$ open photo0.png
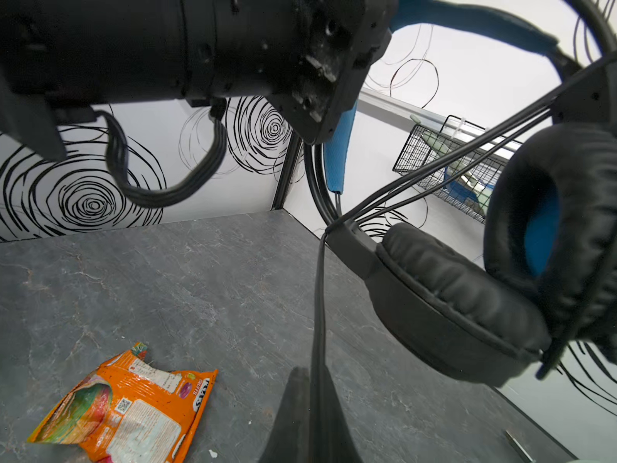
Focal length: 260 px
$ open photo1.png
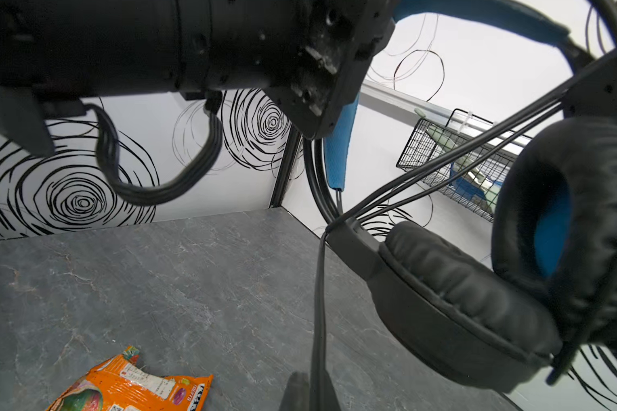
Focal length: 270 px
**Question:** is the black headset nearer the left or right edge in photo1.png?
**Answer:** right

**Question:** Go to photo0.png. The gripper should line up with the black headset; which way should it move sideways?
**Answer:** right

